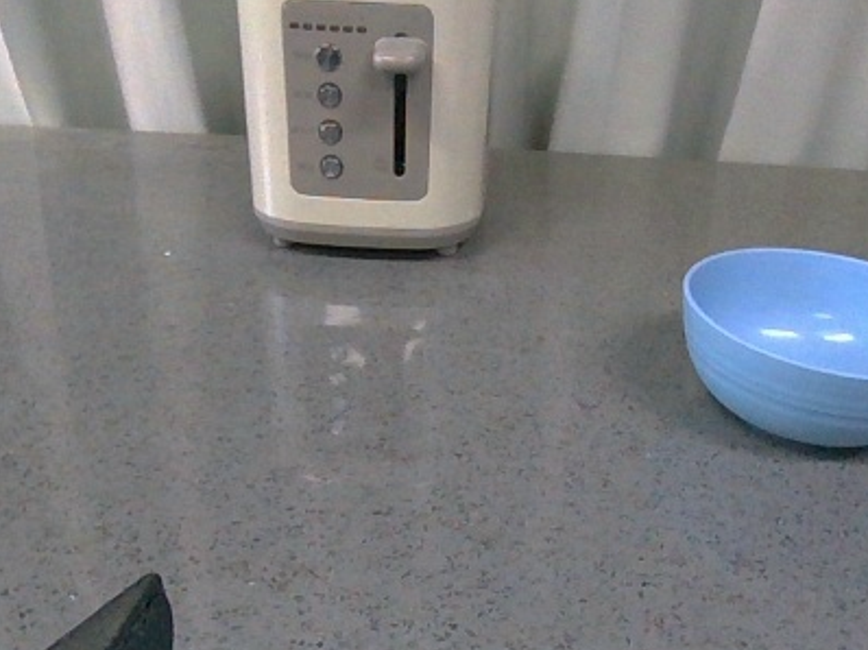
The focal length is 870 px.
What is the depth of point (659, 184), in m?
0.733
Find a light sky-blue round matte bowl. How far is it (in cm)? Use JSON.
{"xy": [829, 347], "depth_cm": 44.0}
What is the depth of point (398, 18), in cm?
46.9
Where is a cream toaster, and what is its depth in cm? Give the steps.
Pixel: (365, 14)
Edge pixels: (244, 77), (488, 88)
Apparent span = √((488 − 244)² + (88 − 77)²) = 244 px
True span ≈ 14.1 cm
Depth = focal length × true span / apparent span = 870 × 14.1 / 244 = 50.3 cm
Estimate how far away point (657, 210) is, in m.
0.674
